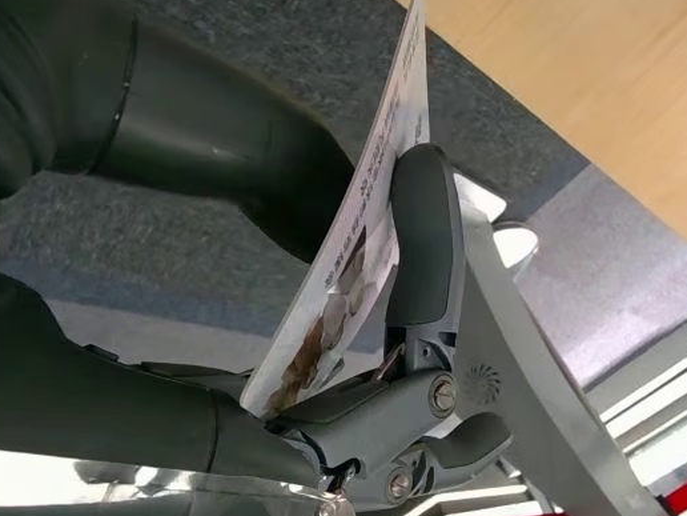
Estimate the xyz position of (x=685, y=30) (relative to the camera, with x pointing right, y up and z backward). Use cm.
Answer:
(18.9, 12.6, -30.3)

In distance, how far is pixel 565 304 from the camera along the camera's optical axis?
2210 millimetres

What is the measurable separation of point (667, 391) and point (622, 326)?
85.0 cm

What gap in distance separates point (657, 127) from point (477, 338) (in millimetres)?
922

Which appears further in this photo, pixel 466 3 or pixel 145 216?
pixel 145 216

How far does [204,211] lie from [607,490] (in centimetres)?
99.2

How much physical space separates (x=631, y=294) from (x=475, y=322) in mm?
1446

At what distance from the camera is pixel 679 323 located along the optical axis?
280.8 centimetres

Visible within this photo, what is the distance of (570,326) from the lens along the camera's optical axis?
2.377m

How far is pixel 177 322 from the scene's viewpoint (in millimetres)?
1563

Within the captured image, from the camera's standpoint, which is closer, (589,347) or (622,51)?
(622,51)

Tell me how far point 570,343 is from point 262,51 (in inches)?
80.29

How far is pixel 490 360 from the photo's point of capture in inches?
47.21

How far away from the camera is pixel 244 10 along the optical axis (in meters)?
0.985

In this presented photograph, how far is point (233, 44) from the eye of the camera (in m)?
1.025

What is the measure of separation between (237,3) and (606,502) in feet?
3.485

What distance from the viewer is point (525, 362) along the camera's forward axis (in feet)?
3.862

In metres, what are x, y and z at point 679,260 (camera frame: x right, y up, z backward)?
(1.397, -0.010, -2.255)

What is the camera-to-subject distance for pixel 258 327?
1.701m

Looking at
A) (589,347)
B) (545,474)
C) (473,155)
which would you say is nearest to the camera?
(545,474)

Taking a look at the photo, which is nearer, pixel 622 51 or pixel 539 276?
pixel 622 51

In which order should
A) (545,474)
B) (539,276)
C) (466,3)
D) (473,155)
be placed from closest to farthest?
(466,3), (545,474), (473,155), (539,276)

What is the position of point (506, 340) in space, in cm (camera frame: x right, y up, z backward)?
(34.7, -17.5, -118.6)
